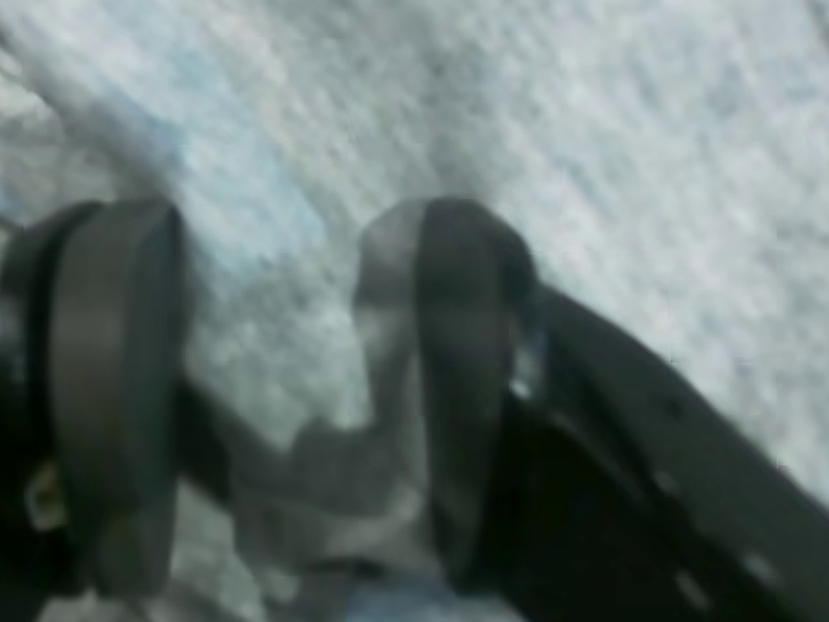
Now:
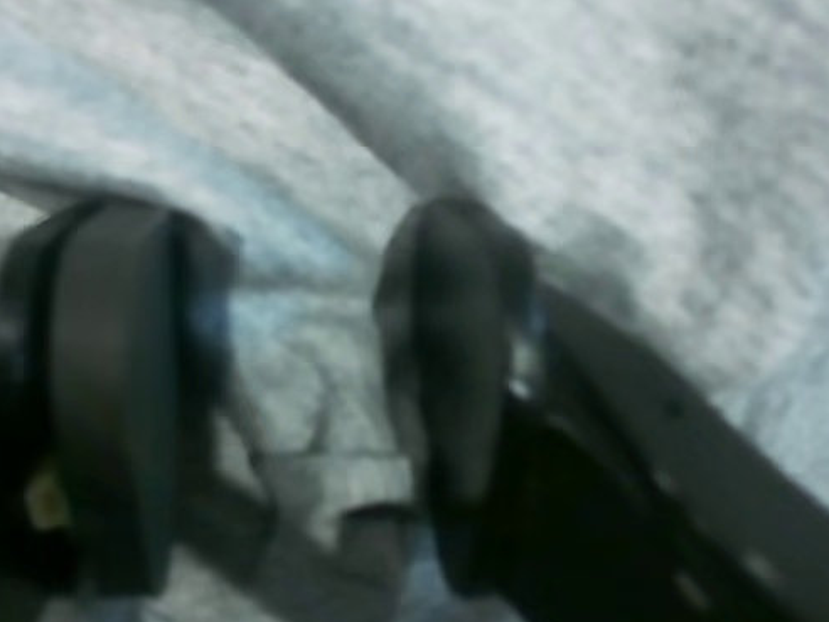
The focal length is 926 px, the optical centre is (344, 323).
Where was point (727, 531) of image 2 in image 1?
on the gripper
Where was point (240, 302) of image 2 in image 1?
hidden
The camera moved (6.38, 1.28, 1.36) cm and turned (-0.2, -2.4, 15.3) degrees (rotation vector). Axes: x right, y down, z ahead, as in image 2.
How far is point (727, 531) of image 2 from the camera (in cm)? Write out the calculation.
In image 1: it moves with the camera, so can't triangulate
Depth ≈ 6.3 cm
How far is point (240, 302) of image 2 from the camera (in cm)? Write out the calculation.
In image 1: hidden, so can't triangulate
Depth ≈ 10.5 cm
